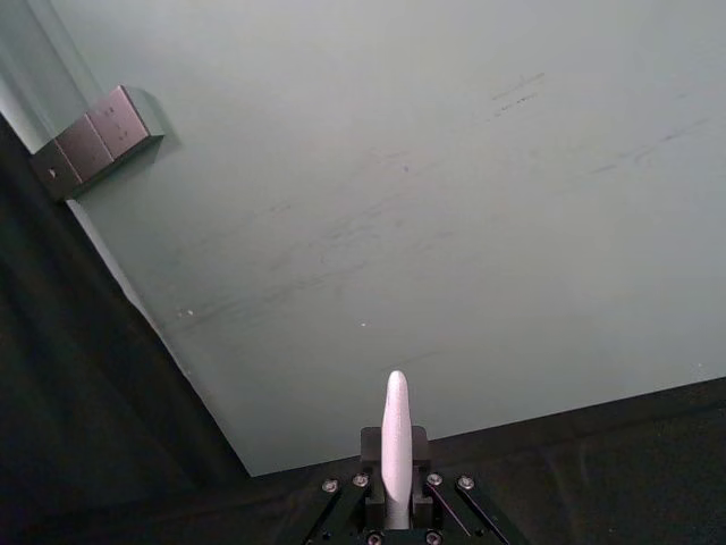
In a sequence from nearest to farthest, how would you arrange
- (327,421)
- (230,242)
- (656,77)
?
(656,77)
(230,242)
(327,421)

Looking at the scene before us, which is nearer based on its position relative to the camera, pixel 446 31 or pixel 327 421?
pixel 446 31

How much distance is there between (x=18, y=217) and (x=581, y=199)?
94.5 centimetres

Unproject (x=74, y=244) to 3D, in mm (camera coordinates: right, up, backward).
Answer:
(-544, 54, -837)

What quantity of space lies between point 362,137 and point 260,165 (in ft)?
0.591

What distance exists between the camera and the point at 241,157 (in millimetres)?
740

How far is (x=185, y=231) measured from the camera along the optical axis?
819 mm

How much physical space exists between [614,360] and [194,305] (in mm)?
749

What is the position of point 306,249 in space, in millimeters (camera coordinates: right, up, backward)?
(-95, 41, -766)

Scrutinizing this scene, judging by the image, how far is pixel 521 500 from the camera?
34.4 centimetres

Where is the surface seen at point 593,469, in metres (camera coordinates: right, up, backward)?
(0.177, -0.150, -0.338)

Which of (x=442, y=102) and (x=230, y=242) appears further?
(x=230, y=242)

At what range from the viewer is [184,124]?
0.745 meters

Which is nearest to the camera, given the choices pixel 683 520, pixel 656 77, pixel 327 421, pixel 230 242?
pixel 683 520

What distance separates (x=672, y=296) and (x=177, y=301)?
33.48 inches

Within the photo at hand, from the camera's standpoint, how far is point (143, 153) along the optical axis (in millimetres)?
785

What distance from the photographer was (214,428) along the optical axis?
0.935 meters

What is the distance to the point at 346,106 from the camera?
2.188 ft

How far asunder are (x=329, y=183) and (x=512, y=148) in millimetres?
280

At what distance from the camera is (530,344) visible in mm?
721

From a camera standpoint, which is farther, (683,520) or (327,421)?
(327,421)

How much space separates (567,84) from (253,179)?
0.491 m

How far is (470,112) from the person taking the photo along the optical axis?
0.627 metres
